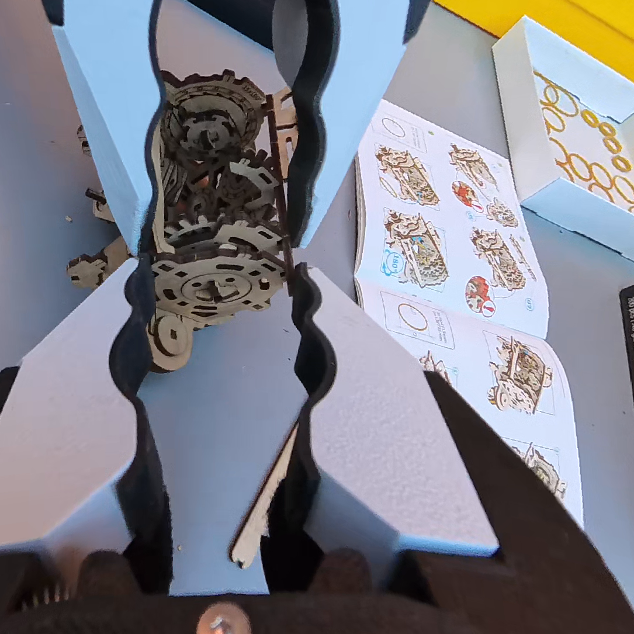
From where the picture was taken, the flat wooden stick seen at column 263, row 510 is about 187 millimetres away.
From where the picture was taken, the open instruction booklet seen at column 454, row 230 is about 310 millimetres away.
From where the picture was taken, the surface at column 577, row 564 is about 68 millimetres away.
From where the picture was taken, the surface at column 202, row 453 is about 184 millimetres away.
